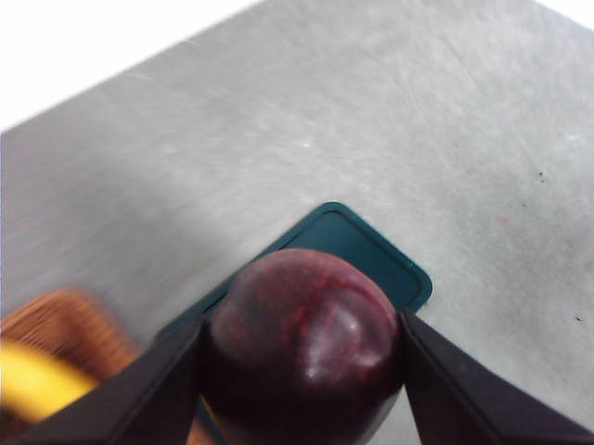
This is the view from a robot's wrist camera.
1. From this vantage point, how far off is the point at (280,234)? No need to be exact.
About 495 millimetres
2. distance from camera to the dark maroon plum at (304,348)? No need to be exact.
About 98 millimetres
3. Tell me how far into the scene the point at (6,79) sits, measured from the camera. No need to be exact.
About 504 millimetres
